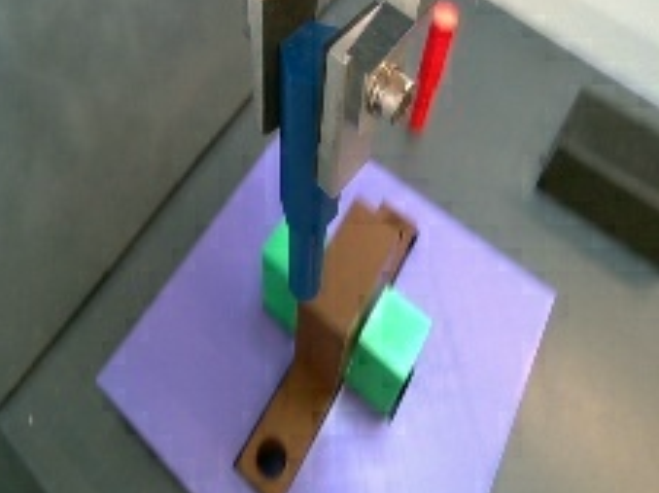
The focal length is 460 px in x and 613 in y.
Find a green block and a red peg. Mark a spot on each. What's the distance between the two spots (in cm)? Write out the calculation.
Green block: at (392, 342), depth ≈ 25.3 cm
Red peg: at (444, 18), depth ≈ 38.1 cm
Gap across the image ≈ 19.5 cm
Depth gap = 38.1 - 25.3 = 12.8 cm
Straight-line distance = √(gap across the image² + depth gap²) = √(19.5² + 12.8²) = 23.3 cm
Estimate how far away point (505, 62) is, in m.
0.507
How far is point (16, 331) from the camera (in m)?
0.346
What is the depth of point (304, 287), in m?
0.210
